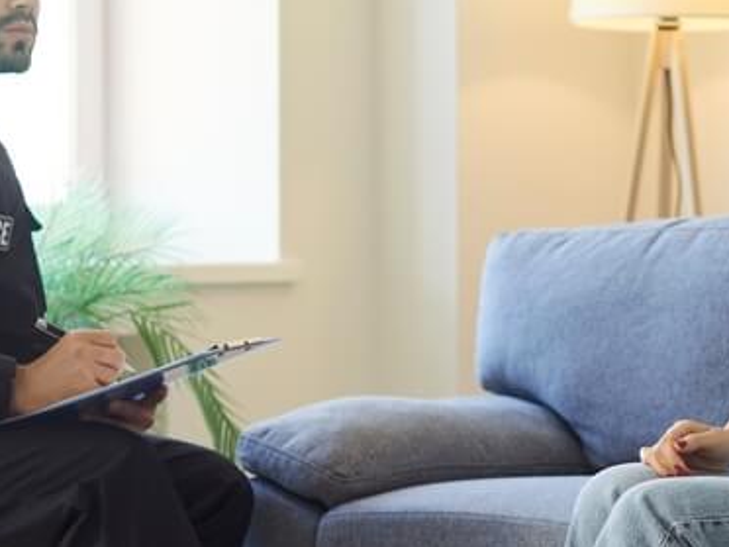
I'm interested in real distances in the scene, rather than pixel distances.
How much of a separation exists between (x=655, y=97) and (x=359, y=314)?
0.79 m

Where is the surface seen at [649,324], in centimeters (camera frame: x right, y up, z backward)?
(38, -7, -322)

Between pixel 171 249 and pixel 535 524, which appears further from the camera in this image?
pixel 171 249

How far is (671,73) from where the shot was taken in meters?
4.69

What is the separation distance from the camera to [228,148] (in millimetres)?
4664

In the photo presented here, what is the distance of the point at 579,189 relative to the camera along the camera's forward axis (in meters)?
4.96

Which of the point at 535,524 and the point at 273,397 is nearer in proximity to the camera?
the point at 535,524

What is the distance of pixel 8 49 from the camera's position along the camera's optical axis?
3037 mm

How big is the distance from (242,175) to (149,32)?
14.7 inches

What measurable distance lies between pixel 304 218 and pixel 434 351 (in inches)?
14.2

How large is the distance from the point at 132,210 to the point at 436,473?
5.49 feet

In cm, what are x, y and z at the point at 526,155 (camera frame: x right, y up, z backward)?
(32, 23, -482)

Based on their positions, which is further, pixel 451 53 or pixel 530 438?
pixel 451 53

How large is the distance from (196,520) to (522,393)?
57cm

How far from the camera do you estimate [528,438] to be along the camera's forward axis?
3243 mm

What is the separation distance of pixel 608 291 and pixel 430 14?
1508 mm

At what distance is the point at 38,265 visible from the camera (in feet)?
11.3

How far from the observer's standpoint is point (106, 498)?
281 centimetres

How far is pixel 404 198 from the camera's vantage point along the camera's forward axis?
187 inches

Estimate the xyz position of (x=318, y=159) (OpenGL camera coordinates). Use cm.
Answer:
(-9, 22, -468)

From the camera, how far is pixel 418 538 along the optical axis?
2879 millimetres
